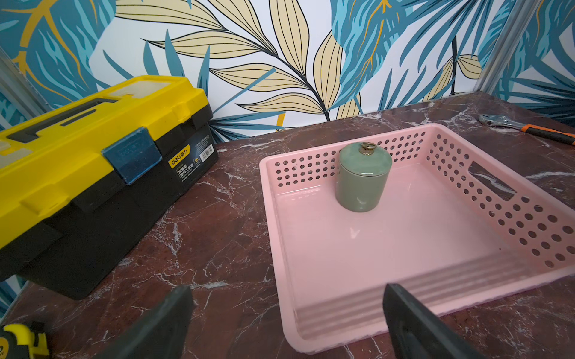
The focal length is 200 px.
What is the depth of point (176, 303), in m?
0.082
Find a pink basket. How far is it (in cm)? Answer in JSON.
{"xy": [464, 233], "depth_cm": 30.5}
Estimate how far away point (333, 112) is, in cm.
61.3
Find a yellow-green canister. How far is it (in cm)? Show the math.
Position in the image: (364, 166)
Edge pixels: (349, 209), (370, 142)
Size in the image = sqrt((370 - 349)**2 + (209 - 142)**2) = 70 px
Actual size ~ 11.0 cm
Distance = focal length * actual size / size in the image = 200 * 11.0 / 70 = 31.4 cm
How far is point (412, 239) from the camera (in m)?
0.306
